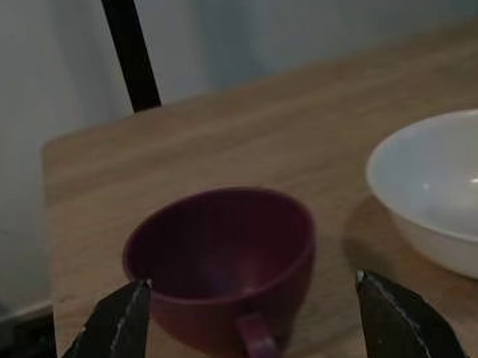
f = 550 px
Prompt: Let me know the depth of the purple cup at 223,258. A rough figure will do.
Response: It's roughly 31 centimeters from the lens.

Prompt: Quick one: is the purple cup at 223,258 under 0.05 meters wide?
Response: no

